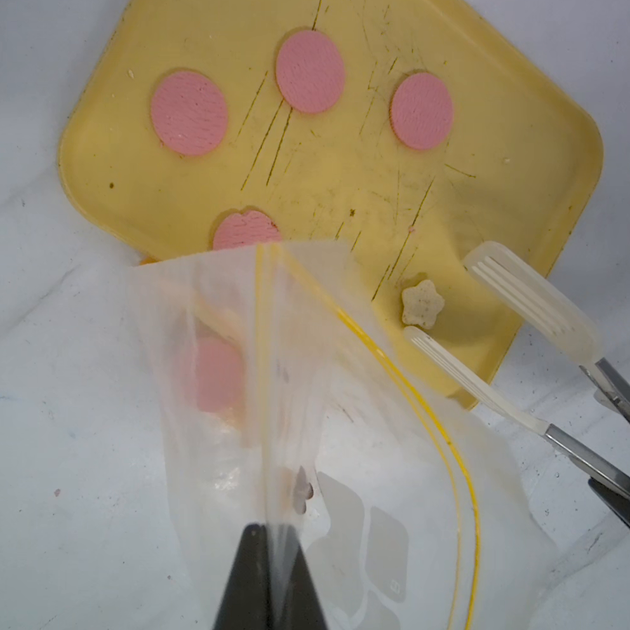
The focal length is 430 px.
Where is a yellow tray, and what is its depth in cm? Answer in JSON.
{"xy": [489, 170], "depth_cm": 28.6}
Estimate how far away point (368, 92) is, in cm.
26.1
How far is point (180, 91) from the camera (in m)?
0.234
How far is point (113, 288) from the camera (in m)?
0.247
